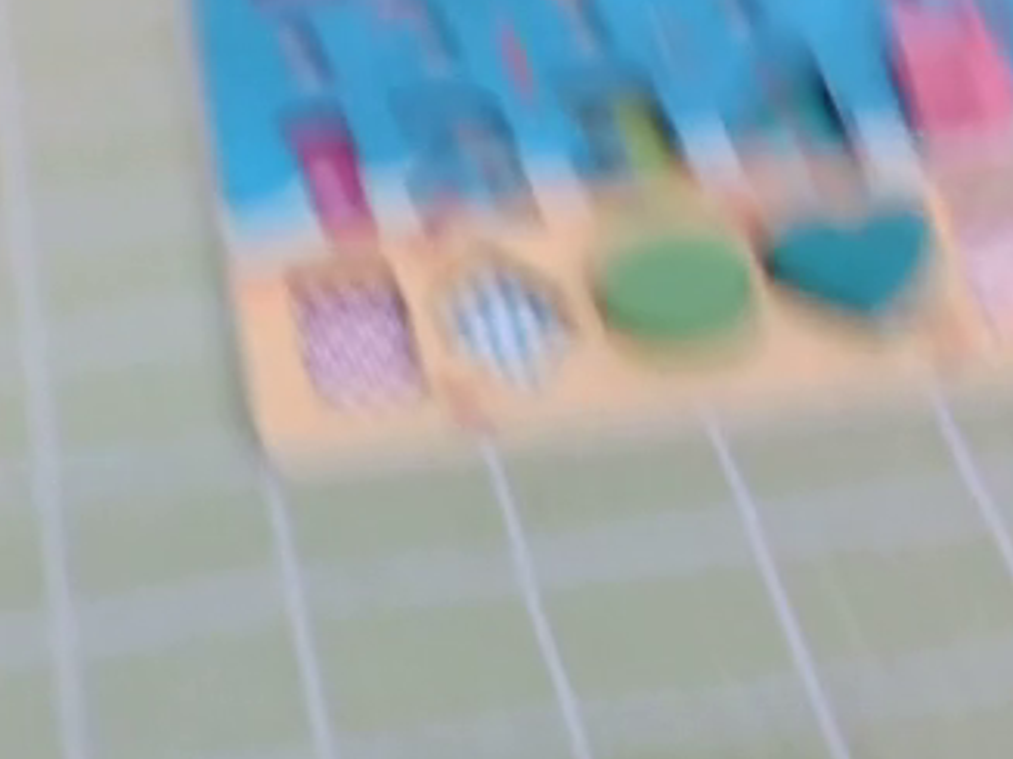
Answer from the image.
Input: Is the green circle small enough across to fit a 2 inches opening? Reply YES or NO.
Output: YES
Input: how far is the green circle located at (x=683, y=286) from the board located at (x=559, y=147) in real life
Round it. Tell me briefly.
Output: roughly 2 inches
